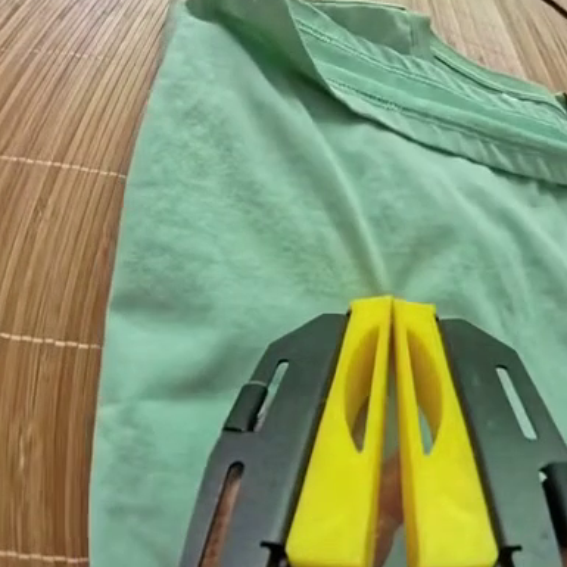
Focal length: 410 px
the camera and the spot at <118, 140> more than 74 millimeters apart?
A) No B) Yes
B
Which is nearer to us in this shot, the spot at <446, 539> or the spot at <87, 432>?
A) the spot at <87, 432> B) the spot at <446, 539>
B
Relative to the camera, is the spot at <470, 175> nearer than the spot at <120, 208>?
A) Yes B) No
B
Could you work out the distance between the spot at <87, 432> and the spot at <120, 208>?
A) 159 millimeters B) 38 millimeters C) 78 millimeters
C
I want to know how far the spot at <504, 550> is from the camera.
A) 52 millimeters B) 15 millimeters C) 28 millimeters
A
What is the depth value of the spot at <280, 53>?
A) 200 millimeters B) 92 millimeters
A
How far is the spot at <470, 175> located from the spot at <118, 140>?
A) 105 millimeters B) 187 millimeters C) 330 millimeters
B
